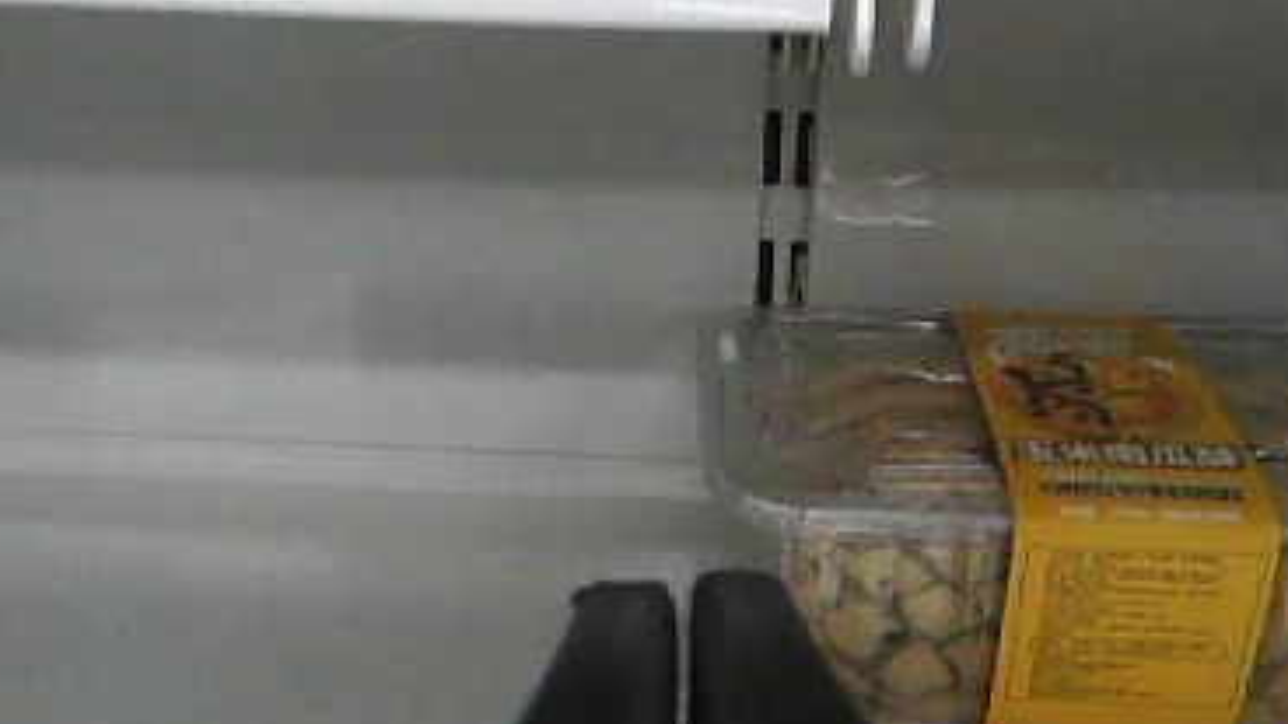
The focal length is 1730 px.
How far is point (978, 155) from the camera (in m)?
0.615
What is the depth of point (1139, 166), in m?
0.614
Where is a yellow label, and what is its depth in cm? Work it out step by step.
Position in the image: (1107, 519)
Endpoints: (1013, 535), (1279, 516)
Span in pixels = sqrt((1279 - 1013)**2 + (535 - 516)**2) = 267 px
Physical span ~ 7.3 cm
Distance = focal length * physical span / span in pixels = 1730 * 7.3 / 267 = 47.3 cm
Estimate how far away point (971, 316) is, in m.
0.619
